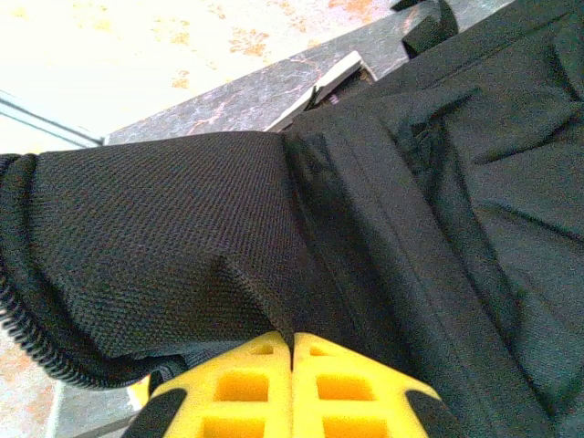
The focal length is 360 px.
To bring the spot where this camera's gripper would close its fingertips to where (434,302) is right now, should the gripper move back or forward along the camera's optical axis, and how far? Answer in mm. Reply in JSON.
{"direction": "forward", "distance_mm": 51}

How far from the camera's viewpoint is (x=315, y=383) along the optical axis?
66 mm

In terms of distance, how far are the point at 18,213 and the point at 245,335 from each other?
0.202 feet

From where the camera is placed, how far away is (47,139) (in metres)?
0.640

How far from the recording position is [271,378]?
6.9 cm

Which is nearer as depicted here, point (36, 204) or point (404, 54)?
point (36, 204)

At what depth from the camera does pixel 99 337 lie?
0.266ft

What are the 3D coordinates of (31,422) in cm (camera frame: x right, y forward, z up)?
(-43.2, 58.0, -33.7)

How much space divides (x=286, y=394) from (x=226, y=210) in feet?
0.188

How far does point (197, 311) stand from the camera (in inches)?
3.52

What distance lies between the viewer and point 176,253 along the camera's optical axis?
0.293 ft

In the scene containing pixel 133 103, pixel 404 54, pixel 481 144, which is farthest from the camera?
pixel 133 103

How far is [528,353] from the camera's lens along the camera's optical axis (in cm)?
14.4

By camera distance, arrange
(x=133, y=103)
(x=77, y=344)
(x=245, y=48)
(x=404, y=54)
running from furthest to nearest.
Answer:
(x=133, y=103)
(x=245, y=48)
(x=404, y=54)
(x=77, y=344)

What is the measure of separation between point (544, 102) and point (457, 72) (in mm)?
49

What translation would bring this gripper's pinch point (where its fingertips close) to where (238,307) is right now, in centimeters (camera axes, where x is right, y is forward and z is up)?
(-1.6, 0.2, 1.1)

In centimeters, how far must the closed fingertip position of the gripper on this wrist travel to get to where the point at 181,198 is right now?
5.2

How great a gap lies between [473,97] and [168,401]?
0.207 metres

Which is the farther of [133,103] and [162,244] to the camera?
[133,103]

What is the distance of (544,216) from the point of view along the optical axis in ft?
0.521

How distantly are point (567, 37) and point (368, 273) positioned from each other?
0.541 ft

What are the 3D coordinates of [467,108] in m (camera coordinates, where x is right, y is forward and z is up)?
(0.095, 0.196, 0.060)

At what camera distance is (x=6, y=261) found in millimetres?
76

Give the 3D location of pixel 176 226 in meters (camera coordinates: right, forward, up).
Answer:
(-0.031, 0.093, -0.003)

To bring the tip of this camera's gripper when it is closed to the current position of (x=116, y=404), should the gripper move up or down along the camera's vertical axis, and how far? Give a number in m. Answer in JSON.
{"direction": "down", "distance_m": 0.212}

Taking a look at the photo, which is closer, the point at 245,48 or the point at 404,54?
the point at 404,54

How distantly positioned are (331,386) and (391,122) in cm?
15.7
